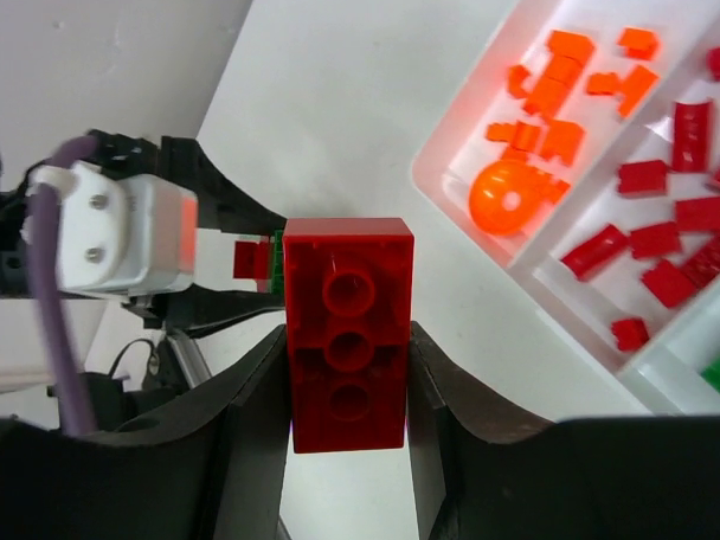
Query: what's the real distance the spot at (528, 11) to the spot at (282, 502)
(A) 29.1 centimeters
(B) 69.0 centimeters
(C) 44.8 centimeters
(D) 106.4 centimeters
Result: (C) 44.8 centimeters
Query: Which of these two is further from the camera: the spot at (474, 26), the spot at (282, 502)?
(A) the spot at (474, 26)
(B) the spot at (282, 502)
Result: (B) the spot at (282, 502)
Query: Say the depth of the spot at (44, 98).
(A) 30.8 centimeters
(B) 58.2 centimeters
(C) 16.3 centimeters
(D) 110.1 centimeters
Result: (B) 58.2 centimeters
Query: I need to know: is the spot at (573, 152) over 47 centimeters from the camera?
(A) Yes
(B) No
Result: (B) No
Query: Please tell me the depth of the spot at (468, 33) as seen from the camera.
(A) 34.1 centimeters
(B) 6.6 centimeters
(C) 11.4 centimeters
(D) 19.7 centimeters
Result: (A) 34.1 centimeters
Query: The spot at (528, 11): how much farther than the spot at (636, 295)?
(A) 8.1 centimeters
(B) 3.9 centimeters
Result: (B) 3.9 centimeters
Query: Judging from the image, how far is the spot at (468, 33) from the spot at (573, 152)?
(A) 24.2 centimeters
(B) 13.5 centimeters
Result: (B) 13.5 centimeters
